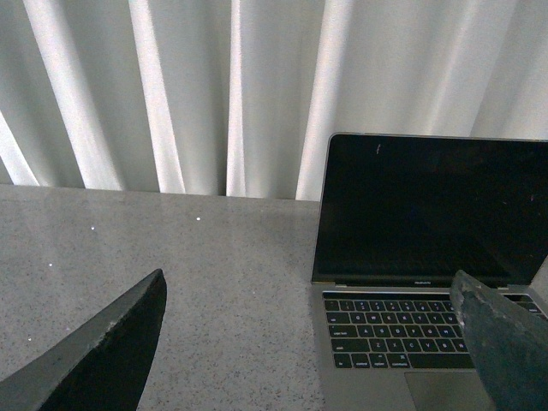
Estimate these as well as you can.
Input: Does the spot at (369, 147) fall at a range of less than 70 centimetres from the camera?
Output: Yes
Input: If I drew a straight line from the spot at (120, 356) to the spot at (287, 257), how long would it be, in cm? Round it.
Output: Looks like 43 centimetres.
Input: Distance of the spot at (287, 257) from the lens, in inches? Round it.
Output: Maybe 20 inches.
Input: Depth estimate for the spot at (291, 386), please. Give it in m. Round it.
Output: Depth: 0.33 metres.
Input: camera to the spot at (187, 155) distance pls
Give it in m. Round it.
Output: Estimated at 0.59 metres.
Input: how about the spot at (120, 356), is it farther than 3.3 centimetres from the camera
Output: Yes
